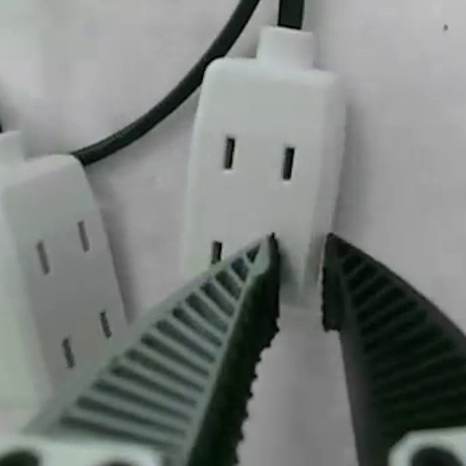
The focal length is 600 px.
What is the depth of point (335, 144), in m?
0.121
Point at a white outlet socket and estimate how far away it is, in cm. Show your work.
Pixel: (262, 140)
Edge pixels: (190, 150), (340, 173)
Size in pixels = √((340 − 190)² + (173 − 150)²) = 152 px
Actual size ≈ 3.1 cm
Depth = focal length × actual size / size in pixels = 600 × 3.1 / 152 = 12.2 cm
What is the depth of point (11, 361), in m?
0.128
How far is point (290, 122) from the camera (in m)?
0.117
